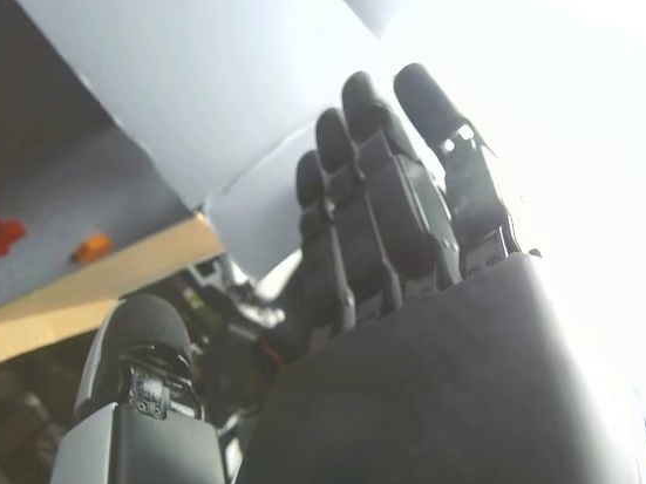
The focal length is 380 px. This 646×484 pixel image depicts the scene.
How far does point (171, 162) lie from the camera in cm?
21.2

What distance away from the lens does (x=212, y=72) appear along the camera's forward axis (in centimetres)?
21.7

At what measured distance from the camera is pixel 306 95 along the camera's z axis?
21.8cm

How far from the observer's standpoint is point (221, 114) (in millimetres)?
215

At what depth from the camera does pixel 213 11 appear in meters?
0.22

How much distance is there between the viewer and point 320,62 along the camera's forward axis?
8.69 inches

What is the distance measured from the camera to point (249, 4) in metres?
0.22

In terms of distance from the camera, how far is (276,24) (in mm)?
221

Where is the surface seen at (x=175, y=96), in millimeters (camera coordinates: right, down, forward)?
(-79, -78, 215)

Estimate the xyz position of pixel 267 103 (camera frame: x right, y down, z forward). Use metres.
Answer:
(-0.030, -0.076, 0.217)

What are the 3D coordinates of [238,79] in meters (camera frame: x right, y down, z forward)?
(-0.046, -0.089, 0.217)

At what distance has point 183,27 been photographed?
0.22m
